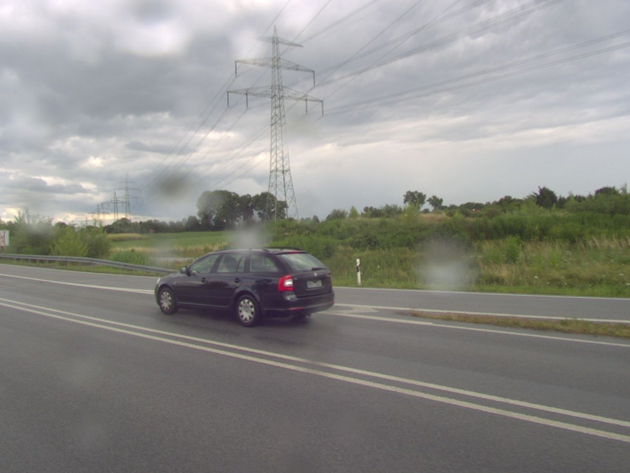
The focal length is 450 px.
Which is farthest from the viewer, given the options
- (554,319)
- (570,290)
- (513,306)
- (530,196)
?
(530,196)

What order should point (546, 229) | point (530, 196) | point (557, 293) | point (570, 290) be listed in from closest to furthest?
point (557, 293)
point (570, 290)
point (546, 229)
point (530, 196)

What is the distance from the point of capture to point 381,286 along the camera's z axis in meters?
7.15

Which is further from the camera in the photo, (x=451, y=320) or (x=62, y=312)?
(x=62, y=312)

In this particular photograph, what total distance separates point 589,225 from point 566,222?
1958 mm

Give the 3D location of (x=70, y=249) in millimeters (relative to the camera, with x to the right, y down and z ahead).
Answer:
(-22881, 1180, 41005)

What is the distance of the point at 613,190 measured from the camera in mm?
59696

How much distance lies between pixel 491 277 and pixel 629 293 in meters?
4.88

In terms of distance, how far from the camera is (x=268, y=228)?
59.6 m

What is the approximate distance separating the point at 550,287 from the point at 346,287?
10.4m

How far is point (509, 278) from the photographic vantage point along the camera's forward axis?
1866 cm

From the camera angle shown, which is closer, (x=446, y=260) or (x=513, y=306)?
(x=513, y=306)

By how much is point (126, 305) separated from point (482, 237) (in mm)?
36669

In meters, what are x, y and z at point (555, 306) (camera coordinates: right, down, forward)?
(5.88, 1.68, 11.60)

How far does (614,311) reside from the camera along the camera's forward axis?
419 inches

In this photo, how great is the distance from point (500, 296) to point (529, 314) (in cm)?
427

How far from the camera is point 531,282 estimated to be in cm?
1820

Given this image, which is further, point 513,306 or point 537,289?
point 537,289

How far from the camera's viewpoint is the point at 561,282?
58.6ft

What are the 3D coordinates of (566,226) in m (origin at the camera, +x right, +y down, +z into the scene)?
(21.86, -0.89, 41.31)

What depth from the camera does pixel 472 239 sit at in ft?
153

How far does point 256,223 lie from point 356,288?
64173mm

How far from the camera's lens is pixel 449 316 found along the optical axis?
31.2 feet
